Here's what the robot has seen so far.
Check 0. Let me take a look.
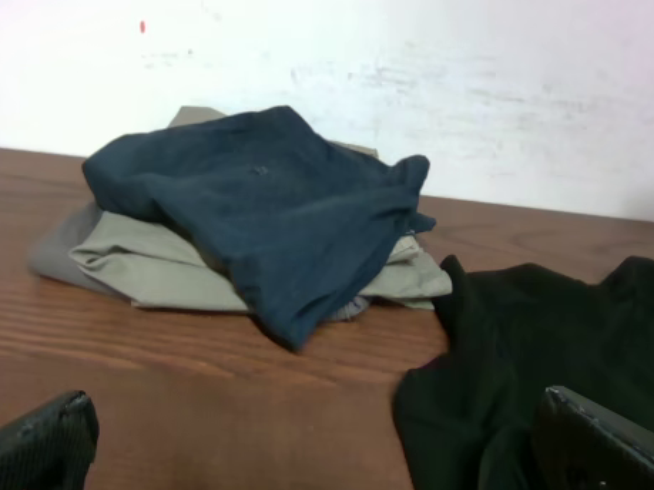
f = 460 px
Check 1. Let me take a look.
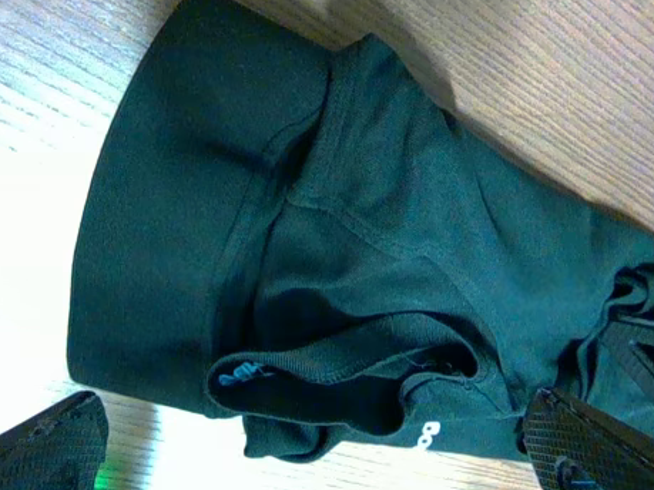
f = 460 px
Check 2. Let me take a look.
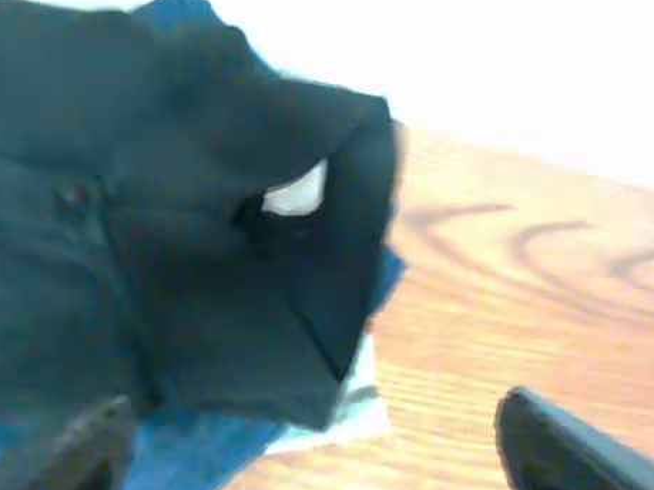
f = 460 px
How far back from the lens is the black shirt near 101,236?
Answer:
19.9 centimetres.
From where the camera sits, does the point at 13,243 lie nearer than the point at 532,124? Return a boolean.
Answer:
True
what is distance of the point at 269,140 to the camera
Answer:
23.2 centimetres.
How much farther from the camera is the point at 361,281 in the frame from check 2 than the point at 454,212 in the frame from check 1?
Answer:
4.2 centimetres.
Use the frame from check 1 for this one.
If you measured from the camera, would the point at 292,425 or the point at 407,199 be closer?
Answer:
The point at 407,199.
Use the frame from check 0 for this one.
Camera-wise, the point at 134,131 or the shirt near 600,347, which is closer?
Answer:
The shirt near 600,347.
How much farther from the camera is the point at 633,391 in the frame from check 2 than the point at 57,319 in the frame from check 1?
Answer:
17.6 centimetres.
